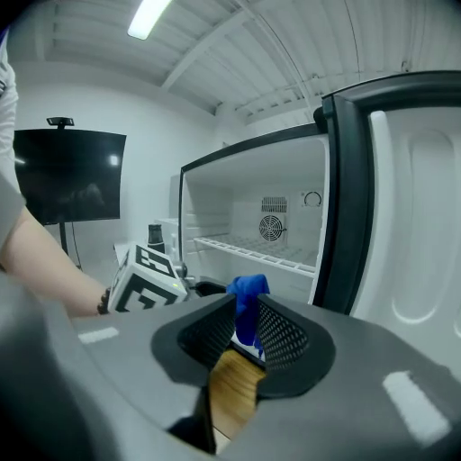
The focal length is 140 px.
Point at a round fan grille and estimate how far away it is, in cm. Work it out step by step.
Location: (272, 228)
Edge pixels: (262, 219), (279, 236)
Size in pixels = sqrt((279 - 262)^2 + (236 - 219)^2) = 24 px
Real size: about 7.8 cm
Depth = focal length * real size / size in pixels = 140 * 7.8 / 24 = 45.5 cm
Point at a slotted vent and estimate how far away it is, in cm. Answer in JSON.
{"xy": [272, 203], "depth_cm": 43.1}
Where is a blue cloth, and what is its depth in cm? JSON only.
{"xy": [248, 319], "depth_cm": 9.4}
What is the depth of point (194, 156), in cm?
177.7
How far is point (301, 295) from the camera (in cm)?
38.0
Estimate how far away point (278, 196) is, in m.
0.414
